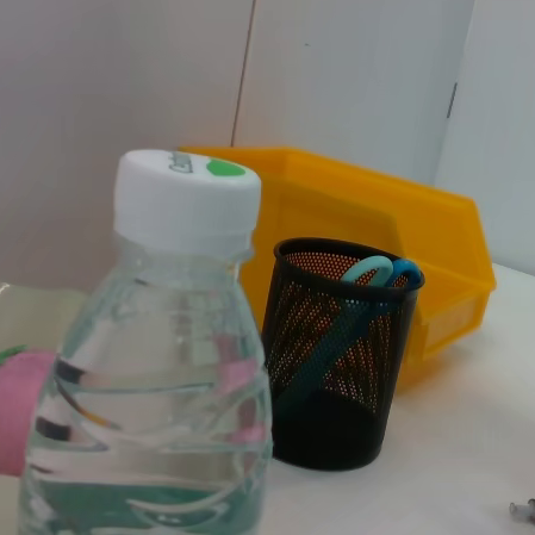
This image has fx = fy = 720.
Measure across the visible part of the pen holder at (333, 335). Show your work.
True size ≈ 12.9 cm
Edges: (319, 468), (352, 243)
Size in pixels = √((352 − 319)² + (468 − 243)²) = 227 px
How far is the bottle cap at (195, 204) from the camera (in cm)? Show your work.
True size ≈ 3.1 cm
Edges: (114, 195), (257, 212)
Size in pixels = √((257 − 114)² + (212 − 195)²) = 144 px
Depth = focal length × true size ÷ size in pixels = 720 × 3.1 ÷ 144 = 15.5 cm
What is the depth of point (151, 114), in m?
0.507
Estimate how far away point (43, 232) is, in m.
0.462
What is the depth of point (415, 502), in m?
0.372
